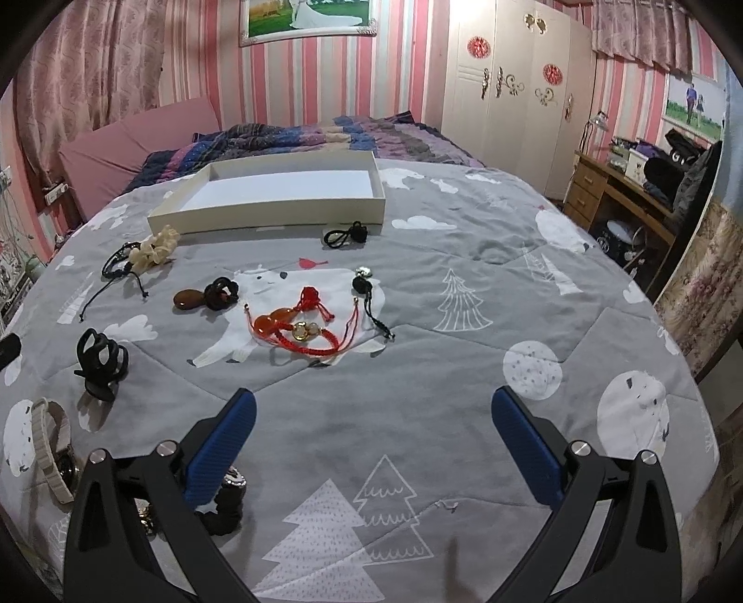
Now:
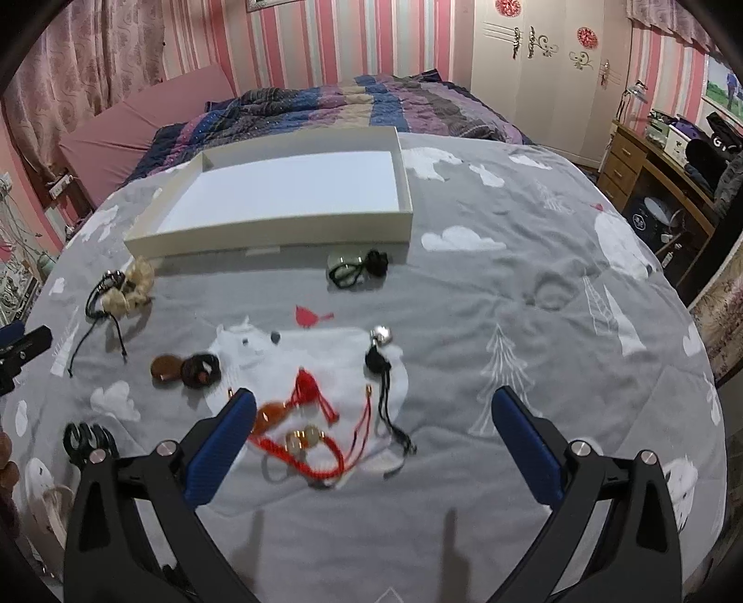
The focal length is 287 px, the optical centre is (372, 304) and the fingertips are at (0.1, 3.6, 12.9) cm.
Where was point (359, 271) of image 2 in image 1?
[346, 236]
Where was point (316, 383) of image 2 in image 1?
[317, 295]
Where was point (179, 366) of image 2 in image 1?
[201, 294]
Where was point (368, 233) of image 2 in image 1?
[351, 216]
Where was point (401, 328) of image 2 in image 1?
[378, 269]
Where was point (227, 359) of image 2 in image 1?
[244, 289]
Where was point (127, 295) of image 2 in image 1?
[156, 249]
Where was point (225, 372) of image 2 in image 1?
[242, 297]
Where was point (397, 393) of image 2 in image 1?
[377, 302]
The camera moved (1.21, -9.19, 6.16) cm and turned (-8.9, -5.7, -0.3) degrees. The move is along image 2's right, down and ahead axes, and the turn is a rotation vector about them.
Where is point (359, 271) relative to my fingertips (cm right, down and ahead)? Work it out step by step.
In image 1: (346, 236)
Lens distortion: small
Corrected for the turn = (346, 236) rotated by (8.9, 5.7, 0.3) degrees = (375, 187)
Parallax in y = 187 - 271 = -84 px
Pixels from centre = 187 - 304 = -117 px
Depth = (focal length · move down - pixels from centre · move ahead) / parallax = (287 · (-9.19) - (-117) · 6.16) / (-84) = (-2637.53 - (-720.72)) / (-84) = -1916.81 / (-84) = 22.8 cm
Right of the camera = (x - centre x) · depth / focal length = (359 - 372) · 22.8 / 287 = -1.0 cm
Down from the camera = (y - centre y) · depth / focal length = (271 - 304) · 22.8 / 287 = -2.6 cm
From the fingertips = (right, down, depth) - fingertips = (-1.0, -2.6, 22.8) - (0.1, 3.6, 12.9) = (-1.1, -6.2, 9.9) cm
Between the fingers? no
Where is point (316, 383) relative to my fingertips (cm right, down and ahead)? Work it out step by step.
In image 1: (317, 295)
Lens distortion: small
Corrected for the turn = (317, 295) rotated by (8.9, 5.7, 0.3) degrees = (346, 250)
Parallax in y = 250 - 383 = -133 px
Pixels from centre = 250 - 304 = -54 px
Depth = (focal length · move down - pixels from centre · move ahead) / parallax = (287 · (-9.19) - (-54) · 6.16) / (-133) = (-2637.53 - (-332.64)) / (-133) = -2304.89 / (-133) = 17.3 cm
Right of the camera ≈ -3.5 cm
Down from the camera ≈ 5.0 cm
From the fingertips = (right, down, depth) - fingertips = (-3.5, 5.0, 17.3) - (0.1, 3.6, 12.9) = (-3.6, 1.4, 4.4) cm
Between the fingers? no
